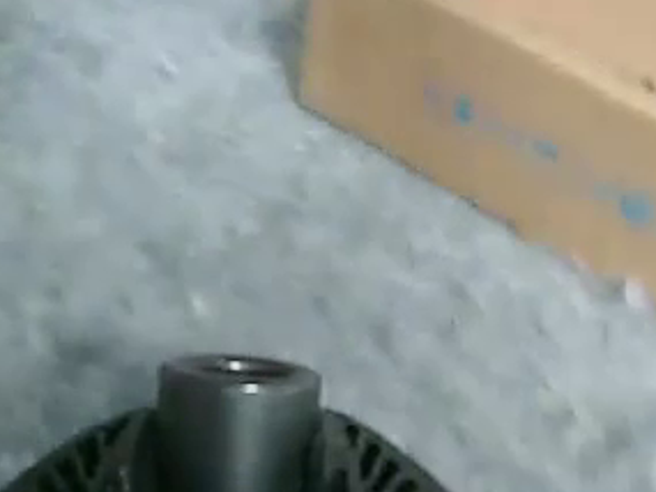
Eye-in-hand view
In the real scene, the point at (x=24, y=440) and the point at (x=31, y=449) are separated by 3 mm, point to point.
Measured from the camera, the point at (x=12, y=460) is 200 mm away.
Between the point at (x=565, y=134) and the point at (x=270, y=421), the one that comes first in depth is the point at (x=270, y=421).
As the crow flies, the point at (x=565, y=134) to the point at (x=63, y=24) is 142 mm.
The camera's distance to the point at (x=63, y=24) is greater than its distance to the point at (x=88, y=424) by 77 mm.
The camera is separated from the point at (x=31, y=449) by 202 mm.
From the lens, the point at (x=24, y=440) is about 203 mm away.
